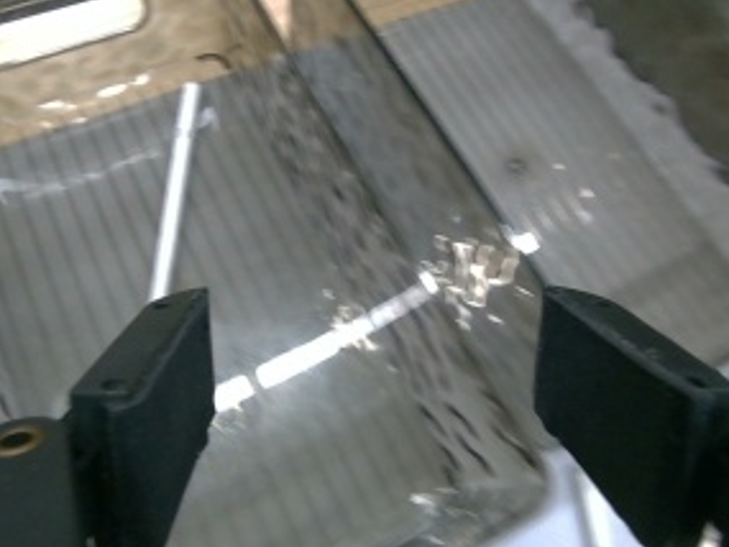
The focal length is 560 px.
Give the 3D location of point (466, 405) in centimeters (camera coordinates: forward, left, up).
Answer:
(19.3, -3.5, -4.6)

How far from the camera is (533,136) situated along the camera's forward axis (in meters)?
0.309

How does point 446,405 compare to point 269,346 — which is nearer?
point 446,405

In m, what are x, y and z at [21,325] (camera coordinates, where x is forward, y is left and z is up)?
(0.228, 0.147, -0.022)

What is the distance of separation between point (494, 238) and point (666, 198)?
0.156 m

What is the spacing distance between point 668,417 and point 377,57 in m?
0.189

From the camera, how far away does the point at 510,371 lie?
232 millimetres

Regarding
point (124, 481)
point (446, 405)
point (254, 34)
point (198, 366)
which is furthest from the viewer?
point (254, 34)

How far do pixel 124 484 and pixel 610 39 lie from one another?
1.090 ft

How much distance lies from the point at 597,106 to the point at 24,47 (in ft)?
0.971

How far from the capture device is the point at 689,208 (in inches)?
12.02

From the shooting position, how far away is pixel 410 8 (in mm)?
328

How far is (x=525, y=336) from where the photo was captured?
0.692 ft

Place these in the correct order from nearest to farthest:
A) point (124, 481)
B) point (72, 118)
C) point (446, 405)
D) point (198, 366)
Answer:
point (124, 481), point (198, 366), point (446, 405), point (72, 118)

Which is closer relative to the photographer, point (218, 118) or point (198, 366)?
point (198, 366)

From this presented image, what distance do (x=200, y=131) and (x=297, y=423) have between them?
0.501 feet

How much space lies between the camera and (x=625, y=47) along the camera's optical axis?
305 millimetres

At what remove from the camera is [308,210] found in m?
0.266

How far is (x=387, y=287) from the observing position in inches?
8.50

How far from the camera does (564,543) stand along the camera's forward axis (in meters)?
0.232

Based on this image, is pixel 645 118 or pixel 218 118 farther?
pixel 645 118

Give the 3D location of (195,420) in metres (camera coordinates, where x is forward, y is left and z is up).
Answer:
(0.088, 0.027, -0.024)

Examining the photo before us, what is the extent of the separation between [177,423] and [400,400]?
170mm
